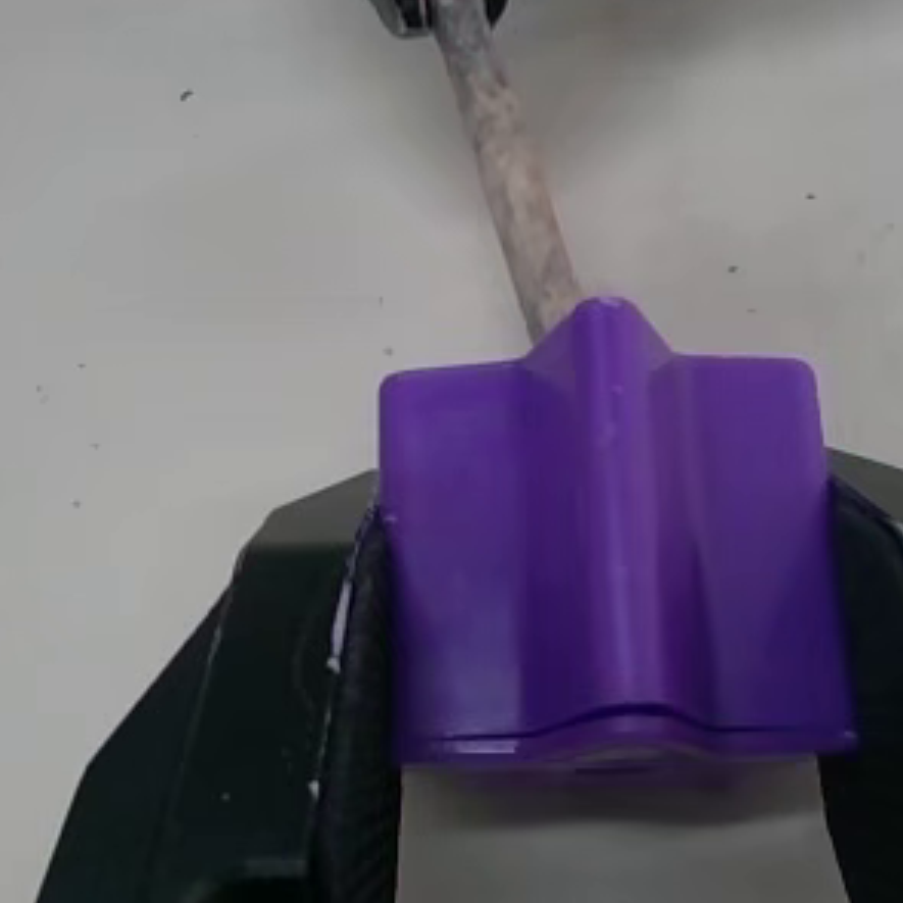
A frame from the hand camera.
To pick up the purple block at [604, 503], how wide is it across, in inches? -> 1.2 in.
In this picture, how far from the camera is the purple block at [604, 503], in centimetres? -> 7.5 cm.
